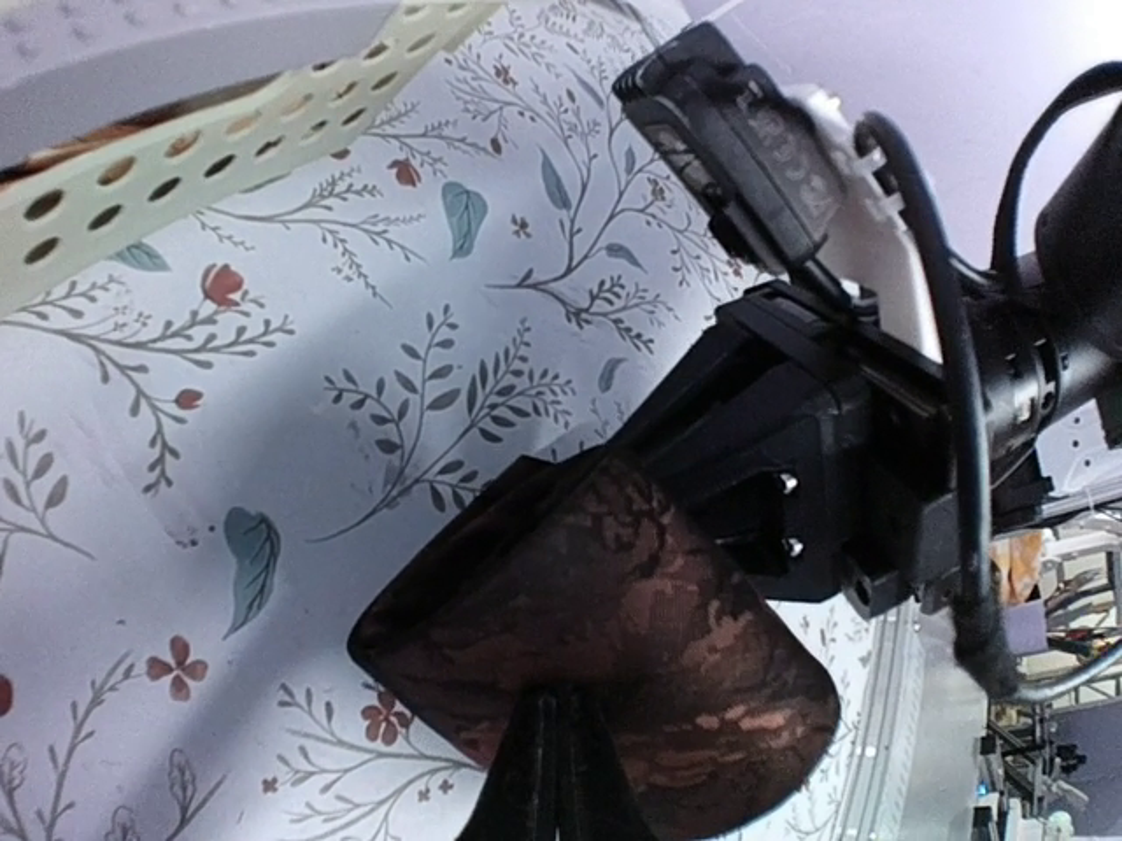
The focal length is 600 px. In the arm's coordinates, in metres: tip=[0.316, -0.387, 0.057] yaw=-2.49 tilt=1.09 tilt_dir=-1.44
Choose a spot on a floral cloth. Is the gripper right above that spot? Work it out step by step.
Floral cloth: at (255, 403)
Spot straight below the gripper: (403, 698)
Gap right in the picture ~ -0.045 m
Gap up in the picture ~ 0.062 m
Picture right, in the arm's axes = (cos(yaw), sin(yaw)) = (cos(-2.49), sin(-2.49)) = (-0.795, -0.606)
Picture up, in the arm's axes = (-sin(yaw), cos(yaw)) = (0.606, -0.795)
Move = gap right * picture right + gap up * picture up = -0.045 * (-0.795, -0.606) + 0.062 * (0.606, -0.795) = (0.073, -0.022) m
New position = tip + move = (0.316, -0.387) + (0.073, -0.022) = (0.389, -0.409) m
Length of the move = sqrt(0.073**2 + (-0.022)**2) = 0.076 m
Lined up (within 0.02 m)? 0.076 >= 0.02, so no
